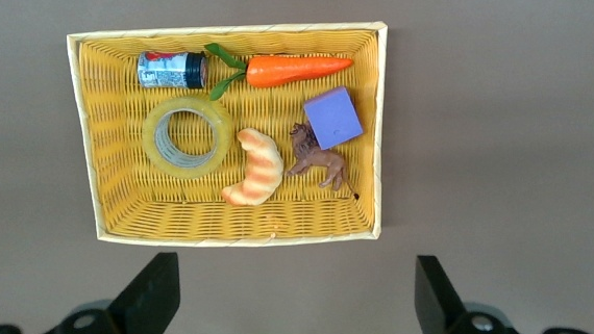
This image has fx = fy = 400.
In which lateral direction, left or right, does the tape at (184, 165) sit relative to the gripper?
Left
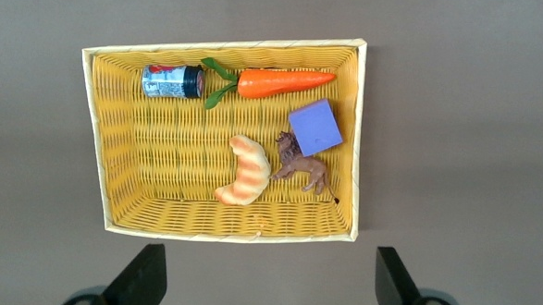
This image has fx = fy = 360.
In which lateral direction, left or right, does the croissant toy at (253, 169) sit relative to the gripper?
Left
